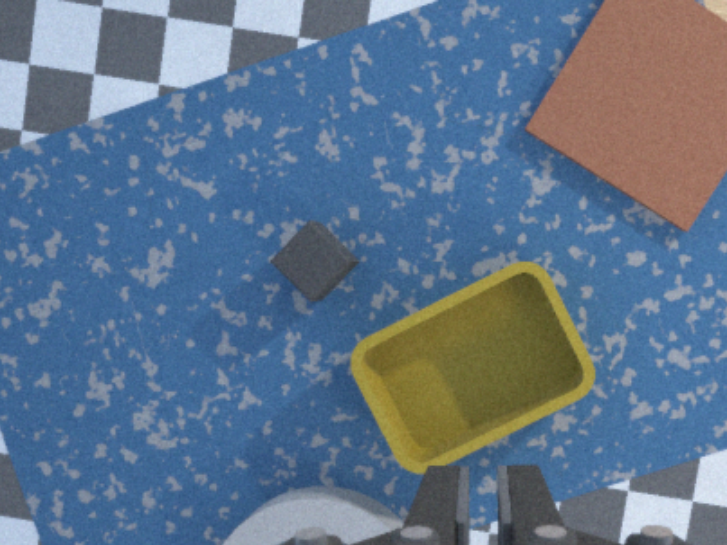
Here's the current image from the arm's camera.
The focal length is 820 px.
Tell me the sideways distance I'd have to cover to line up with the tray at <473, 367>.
Left by 0.5 cm.

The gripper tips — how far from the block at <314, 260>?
About 26.7 cm.

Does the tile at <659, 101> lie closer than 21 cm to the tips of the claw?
No.

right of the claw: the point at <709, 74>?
Yes.

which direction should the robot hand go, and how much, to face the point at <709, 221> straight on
Right by 11.8 cm and up by 5.2 cm.

